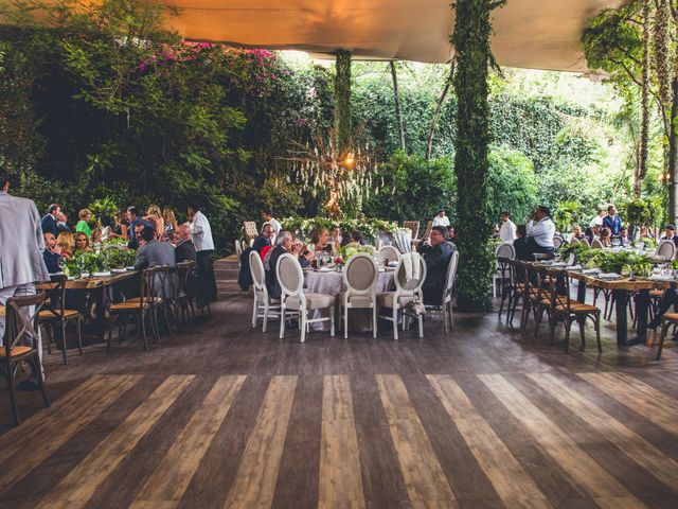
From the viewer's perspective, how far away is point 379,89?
1945 centimetres

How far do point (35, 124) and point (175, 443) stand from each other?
1087 cm

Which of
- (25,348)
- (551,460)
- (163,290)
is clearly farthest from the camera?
(163,290)

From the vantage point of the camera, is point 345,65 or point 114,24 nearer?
point 114,24

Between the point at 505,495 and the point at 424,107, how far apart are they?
17789 millimetres

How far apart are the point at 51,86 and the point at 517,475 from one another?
1306 cm

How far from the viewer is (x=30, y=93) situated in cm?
1252

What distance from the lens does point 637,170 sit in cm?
1376

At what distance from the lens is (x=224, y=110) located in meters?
13.6

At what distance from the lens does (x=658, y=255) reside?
9414 mm

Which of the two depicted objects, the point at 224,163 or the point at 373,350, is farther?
the point at 224,163

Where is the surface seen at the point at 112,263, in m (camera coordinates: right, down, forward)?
(-2.81, 0.11, 7.42)

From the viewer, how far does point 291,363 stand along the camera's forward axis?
5883 mm

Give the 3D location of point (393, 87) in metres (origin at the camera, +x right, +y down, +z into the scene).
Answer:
(1.78, -5.46, 19.52)

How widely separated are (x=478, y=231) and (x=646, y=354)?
311 cm

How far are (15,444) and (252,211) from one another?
12.7m

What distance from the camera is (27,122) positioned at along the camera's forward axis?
1235 cm

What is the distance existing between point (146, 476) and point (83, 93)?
9.74 meters

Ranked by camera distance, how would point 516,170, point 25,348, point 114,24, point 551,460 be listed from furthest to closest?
point 516,170
point 114,24
point 25,348
point 551,460

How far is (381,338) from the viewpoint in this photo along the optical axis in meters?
7.04

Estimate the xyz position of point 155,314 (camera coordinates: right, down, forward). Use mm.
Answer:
(-2119, 690, 6883)

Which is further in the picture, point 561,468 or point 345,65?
point 345,65

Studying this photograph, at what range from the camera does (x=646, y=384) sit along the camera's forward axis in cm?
507
